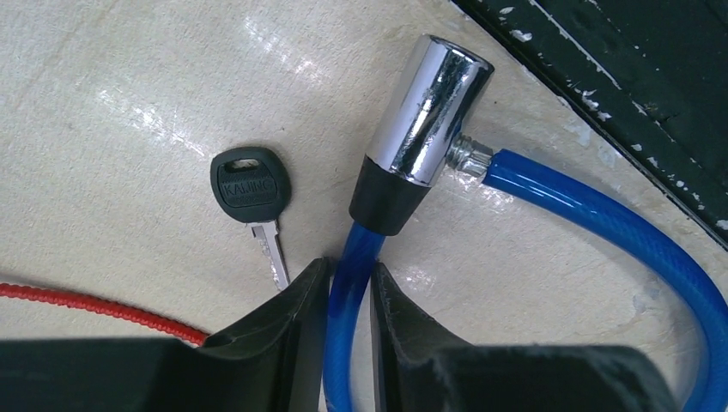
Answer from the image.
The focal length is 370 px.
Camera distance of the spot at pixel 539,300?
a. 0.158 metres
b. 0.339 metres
a
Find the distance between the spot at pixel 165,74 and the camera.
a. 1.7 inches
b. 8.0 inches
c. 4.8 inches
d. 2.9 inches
c
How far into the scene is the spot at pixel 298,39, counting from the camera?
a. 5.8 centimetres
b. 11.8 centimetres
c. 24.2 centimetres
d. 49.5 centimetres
b
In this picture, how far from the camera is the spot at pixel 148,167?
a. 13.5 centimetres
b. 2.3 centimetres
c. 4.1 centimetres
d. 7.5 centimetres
a
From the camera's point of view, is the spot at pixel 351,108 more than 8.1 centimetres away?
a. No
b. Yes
b
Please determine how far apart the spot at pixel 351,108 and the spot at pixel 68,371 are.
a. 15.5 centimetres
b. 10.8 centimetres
b
